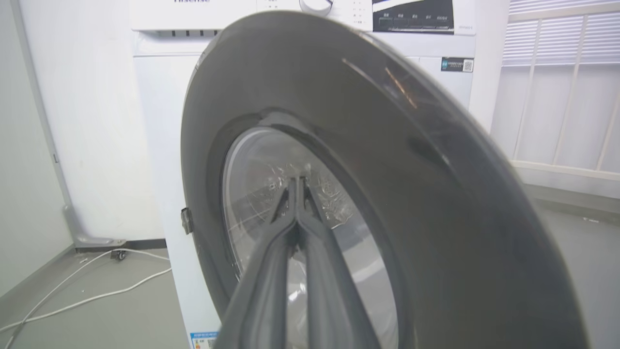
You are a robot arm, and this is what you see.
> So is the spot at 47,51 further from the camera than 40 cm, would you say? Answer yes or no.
Yes.
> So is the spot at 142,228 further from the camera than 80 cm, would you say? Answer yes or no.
Yes.
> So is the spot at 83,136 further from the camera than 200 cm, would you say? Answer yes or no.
No.
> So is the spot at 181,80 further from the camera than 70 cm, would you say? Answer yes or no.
No.
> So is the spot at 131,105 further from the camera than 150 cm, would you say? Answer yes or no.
No.
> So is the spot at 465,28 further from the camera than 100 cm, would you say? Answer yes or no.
No.
